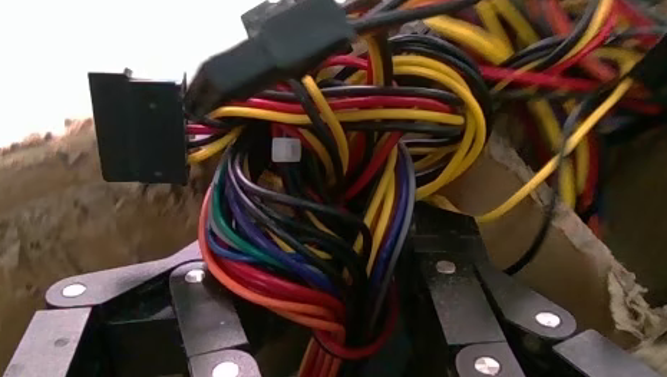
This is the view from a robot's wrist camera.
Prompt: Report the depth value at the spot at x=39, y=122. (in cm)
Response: Somewhere near 54.9 centimeters.

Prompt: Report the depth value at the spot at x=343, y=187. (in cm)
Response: Somewhere near 13.4 centimeters.

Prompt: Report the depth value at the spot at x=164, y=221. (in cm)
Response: Somewhere near 17.3 centimeters.

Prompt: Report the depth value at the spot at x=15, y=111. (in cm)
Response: Somewhere near 55.9 centimeters.

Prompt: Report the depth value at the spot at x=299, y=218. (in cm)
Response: Somewhere near 12.8 centimeters.

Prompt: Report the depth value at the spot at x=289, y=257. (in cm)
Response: Somewhere near 12.2 centimeters.

